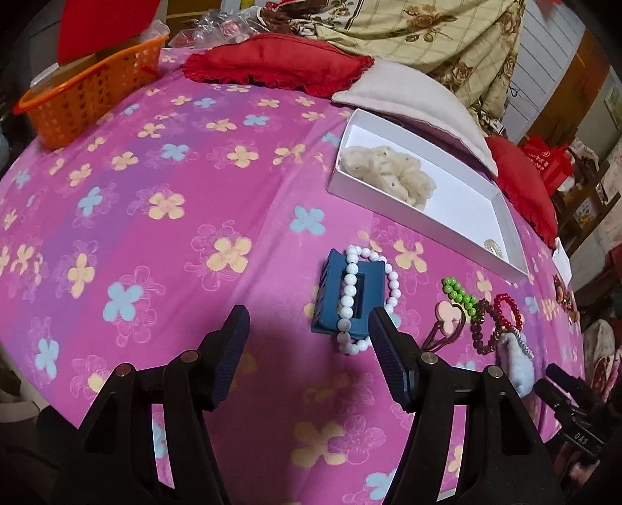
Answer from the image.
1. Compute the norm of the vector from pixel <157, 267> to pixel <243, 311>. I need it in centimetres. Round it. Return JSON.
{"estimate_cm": 11}
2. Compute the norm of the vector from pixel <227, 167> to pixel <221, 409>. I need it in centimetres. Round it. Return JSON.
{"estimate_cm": 23}
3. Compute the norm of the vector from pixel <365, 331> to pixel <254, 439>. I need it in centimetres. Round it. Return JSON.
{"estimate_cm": 11}
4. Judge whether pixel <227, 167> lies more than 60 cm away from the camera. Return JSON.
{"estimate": false}
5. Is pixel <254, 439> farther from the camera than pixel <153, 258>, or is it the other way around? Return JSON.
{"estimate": "pixel <153, 258>"}
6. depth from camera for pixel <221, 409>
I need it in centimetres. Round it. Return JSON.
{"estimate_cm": 13}
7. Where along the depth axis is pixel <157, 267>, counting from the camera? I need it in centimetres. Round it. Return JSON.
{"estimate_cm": 17}
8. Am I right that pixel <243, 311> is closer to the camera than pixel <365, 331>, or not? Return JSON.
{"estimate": true}
